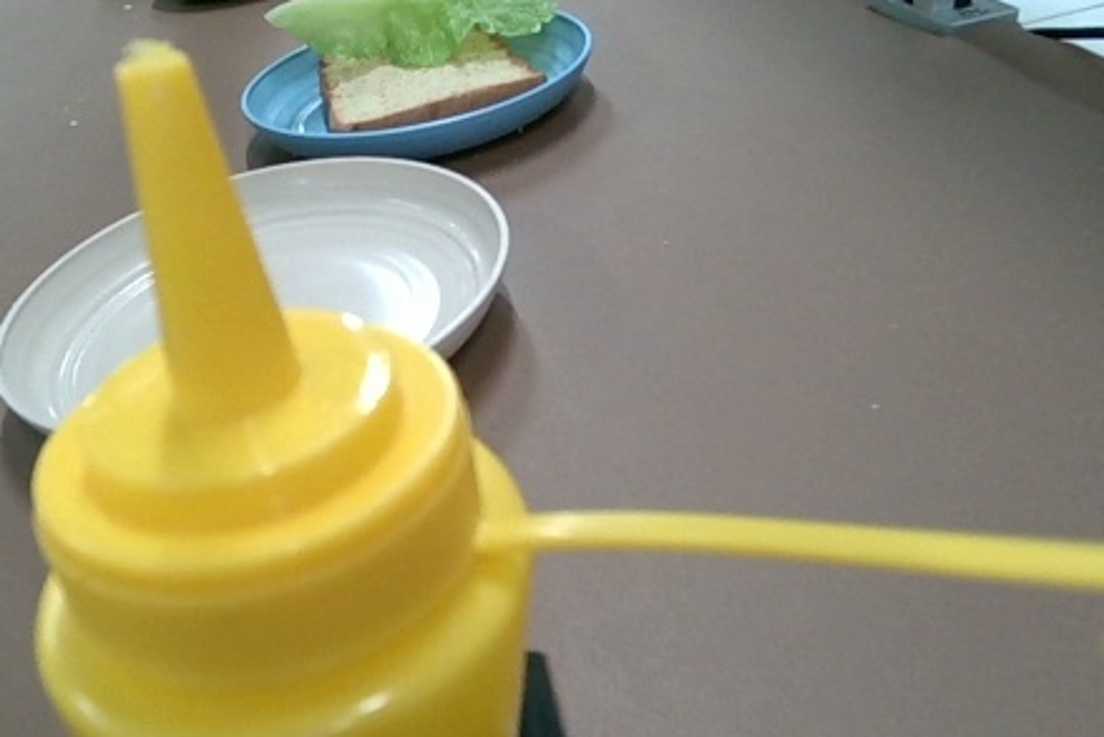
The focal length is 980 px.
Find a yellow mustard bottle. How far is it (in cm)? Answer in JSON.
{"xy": [282, 635], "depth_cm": 7.7}
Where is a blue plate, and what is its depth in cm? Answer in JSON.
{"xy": [562, 44], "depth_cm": 55.1}
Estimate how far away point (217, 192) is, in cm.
7.7
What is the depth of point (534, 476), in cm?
29.2
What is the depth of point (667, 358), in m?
0.328
